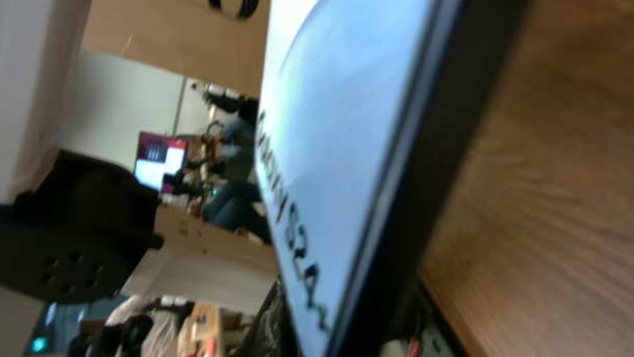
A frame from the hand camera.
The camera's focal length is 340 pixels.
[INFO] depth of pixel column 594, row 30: 317 millimetres
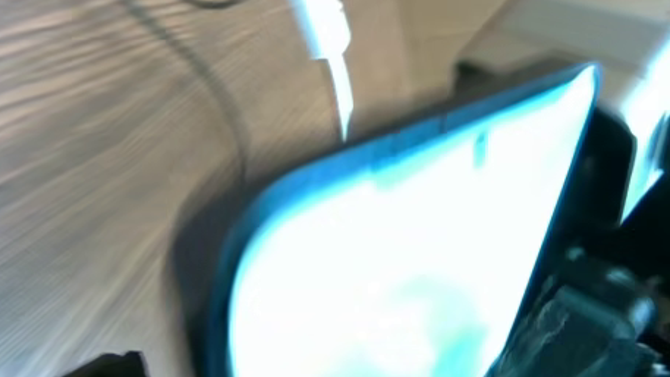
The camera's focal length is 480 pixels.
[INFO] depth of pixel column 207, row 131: 433 millimetres
